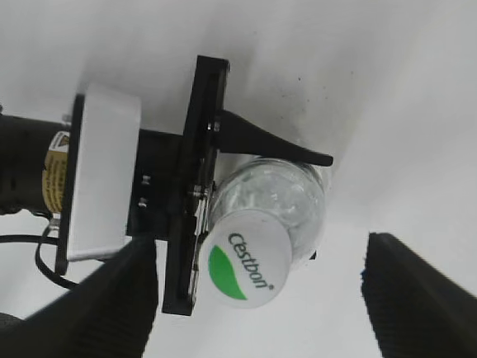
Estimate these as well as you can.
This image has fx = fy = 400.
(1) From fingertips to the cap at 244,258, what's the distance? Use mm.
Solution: 16
